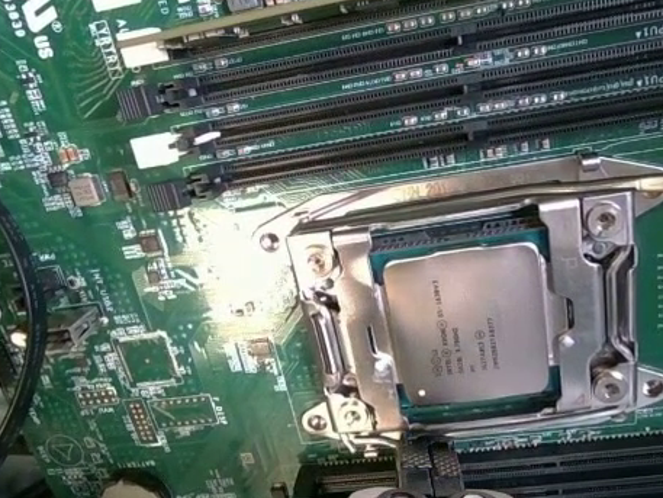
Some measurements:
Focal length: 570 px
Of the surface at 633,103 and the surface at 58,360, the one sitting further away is the surface at 58,360.
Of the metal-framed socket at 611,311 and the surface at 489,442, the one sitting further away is the surface at 489,442.
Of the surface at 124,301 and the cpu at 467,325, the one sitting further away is the surface at 124,301.
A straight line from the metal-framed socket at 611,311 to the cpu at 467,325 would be 0.04 m long.
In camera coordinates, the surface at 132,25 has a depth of 0.14 m.
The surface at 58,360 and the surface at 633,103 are 0.17 m apart.
